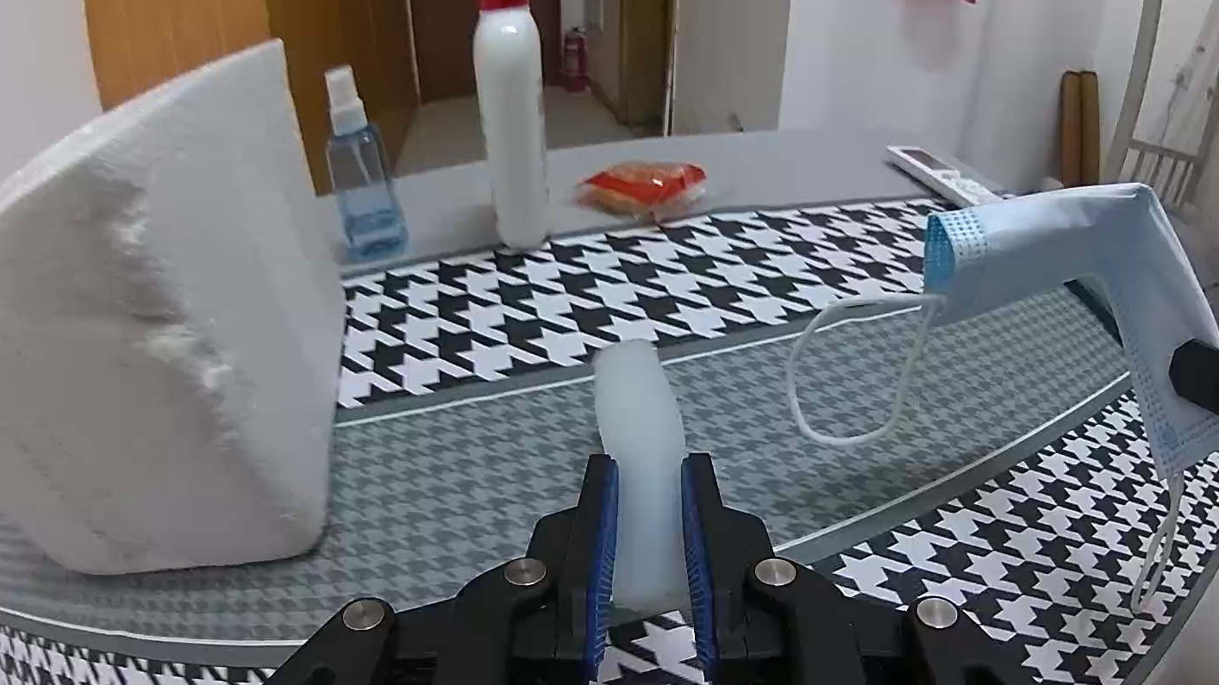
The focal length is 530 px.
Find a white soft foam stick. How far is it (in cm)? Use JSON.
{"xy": [638, 413], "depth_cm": 14.2}
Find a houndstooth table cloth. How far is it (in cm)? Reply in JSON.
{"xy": [488, 473], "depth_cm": 19.7}
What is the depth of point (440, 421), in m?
0.22
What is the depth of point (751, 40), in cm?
133.0
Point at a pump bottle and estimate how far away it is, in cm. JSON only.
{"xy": [513, 113], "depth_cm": 26.7}
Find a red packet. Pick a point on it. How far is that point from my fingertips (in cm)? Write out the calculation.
Where the fingertips would meet: at (646, 469), depth ≈ 13.1 cm
Red packet: at (643, 180), depth ≈ 35.1 cm
Ahead = object depth - fingertip depth = 35.1 - 13.1 = 22.0 cm
Right of the fingertips ≈ -0.2 cm
Down from the fingertips ≈ -13.7 cm
Total distance = √(ahead² + right² + down²) = √(22.0² + (-0.2)² + (-13.7)²) = 25.9 cm
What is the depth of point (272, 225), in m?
0.17
